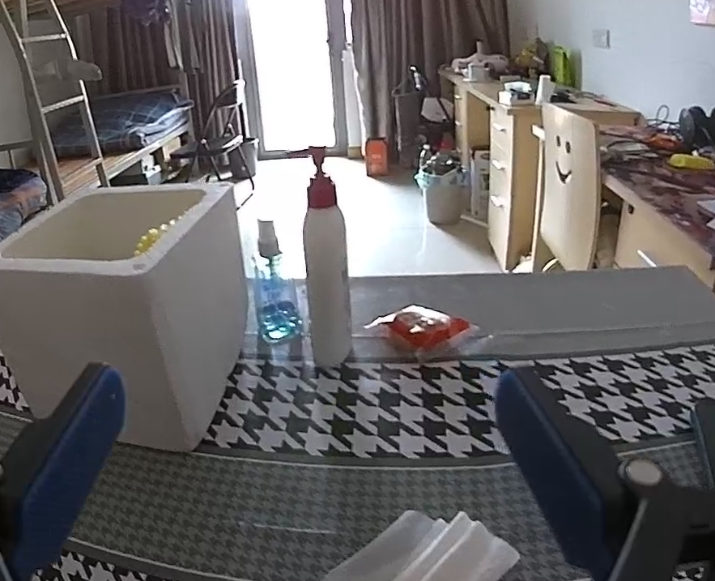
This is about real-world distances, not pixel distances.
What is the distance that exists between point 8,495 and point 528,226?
2015mm

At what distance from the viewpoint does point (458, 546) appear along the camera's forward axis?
26.7 cm

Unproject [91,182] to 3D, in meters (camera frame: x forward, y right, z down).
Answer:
(2.147, -1.304, -0.507)

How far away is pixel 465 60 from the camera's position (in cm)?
286.1

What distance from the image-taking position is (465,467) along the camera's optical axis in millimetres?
344

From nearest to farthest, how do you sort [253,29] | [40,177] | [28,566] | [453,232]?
1. [28,566]
2. [40,177]
3. [453,232]
4. [253,29]

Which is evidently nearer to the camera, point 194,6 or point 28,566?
point 28,566

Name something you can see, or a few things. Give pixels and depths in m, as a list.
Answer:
- pump bottle (329, 264): 0.410 m
- blue spray bottle (276, 288): 0.472 m
- white foam box (122, 313): 0.292 m
- red packet (422, 329): 0.462 m

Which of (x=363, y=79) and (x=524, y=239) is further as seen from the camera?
(x=363, y=79)

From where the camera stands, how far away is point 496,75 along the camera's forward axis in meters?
2.664

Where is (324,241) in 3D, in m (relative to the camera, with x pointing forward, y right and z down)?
(0.404, -0.027, -0.040)

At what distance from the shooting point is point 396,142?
3534mm

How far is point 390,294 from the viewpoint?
57.0cm

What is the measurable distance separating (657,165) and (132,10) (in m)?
2.883

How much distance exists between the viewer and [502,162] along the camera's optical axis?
6.294 ft

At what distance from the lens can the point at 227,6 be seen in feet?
10.629

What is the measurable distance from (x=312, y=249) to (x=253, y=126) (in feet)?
12.401

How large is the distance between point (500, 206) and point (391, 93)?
1921 mm
